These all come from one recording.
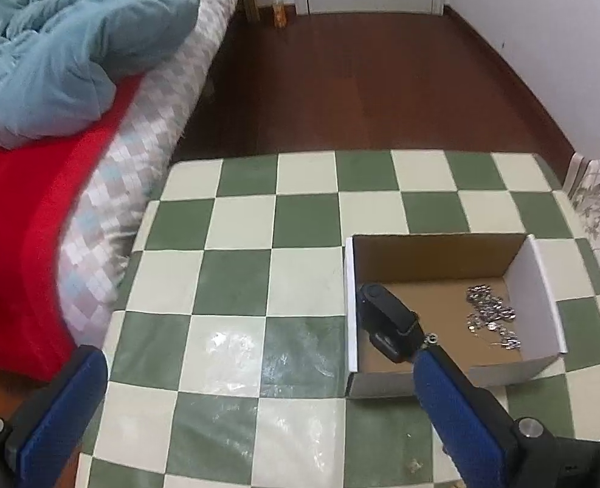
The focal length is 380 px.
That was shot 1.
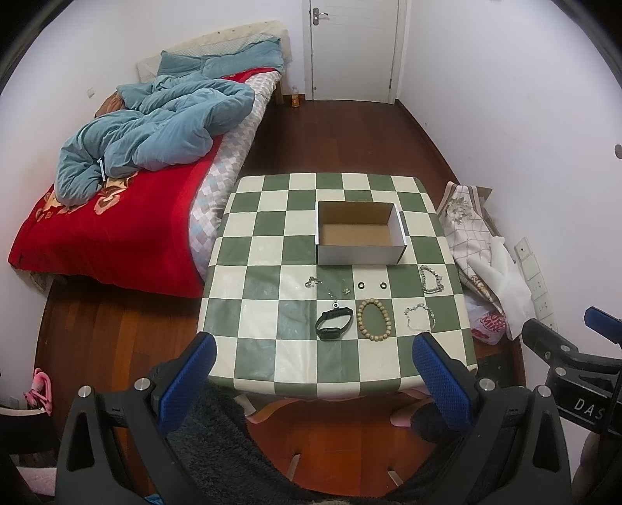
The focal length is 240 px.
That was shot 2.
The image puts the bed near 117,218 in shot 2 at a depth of 55.7 centimetres.
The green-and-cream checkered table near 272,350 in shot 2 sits 42.1 centimetres from the camera.
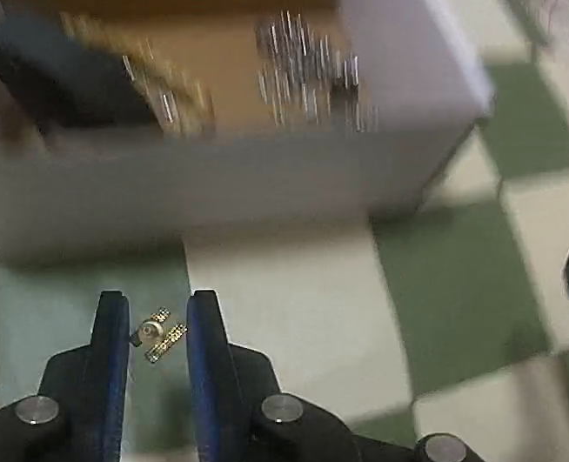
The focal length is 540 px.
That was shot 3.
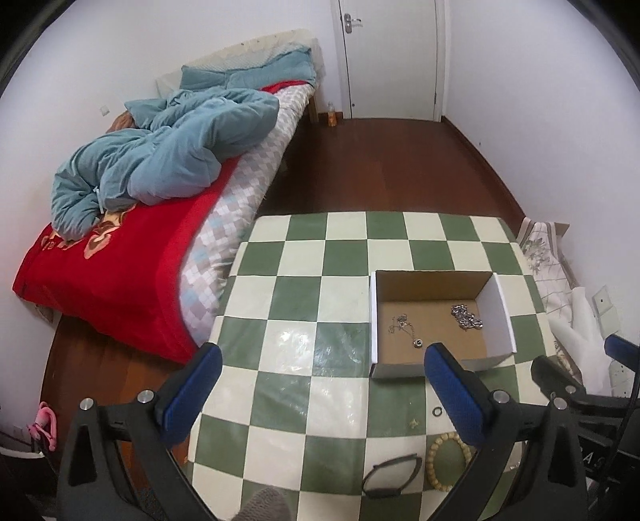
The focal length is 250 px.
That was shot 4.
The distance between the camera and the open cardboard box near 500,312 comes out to 26.0 centimetres.
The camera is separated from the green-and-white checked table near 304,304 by 37.7 centimetres.
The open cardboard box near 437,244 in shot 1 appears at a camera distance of 32.6 centimetres.
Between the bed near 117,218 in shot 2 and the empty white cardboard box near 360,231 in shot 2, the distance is 73.8 centimetres.
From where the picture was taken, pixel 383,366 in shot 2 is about 39.8 centimetres away.
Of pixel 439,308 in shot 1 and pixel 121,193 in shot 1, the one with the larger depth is pixel 121,193 in shot 1.
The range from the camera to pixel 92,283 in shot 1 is 39.7 centimetres.
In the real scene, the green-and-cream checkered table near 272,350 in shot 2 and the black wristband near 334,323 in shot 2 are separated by 12.9 centimetres, point to point.
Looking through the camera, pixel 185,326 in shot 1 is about 35.8 centimetres away.
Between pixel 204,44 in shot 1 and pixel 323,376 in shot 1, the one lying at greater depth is pixel 204,44 in shot 1.
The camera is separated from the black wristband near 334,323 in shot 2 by 44.7 centimetres.
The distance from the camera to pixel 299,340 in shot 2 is 43.0 centimetres.
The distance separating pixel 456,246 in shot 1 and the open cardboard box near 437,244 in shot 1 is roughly 2.0 centimetres.
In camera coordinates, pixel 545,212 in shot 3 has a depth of 25.0 centimetres.
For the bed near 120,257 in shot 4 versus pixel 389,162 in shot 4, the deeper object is pixel 389,162 in shot 4.
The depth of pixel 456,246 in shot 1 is 32.7 centimetres.
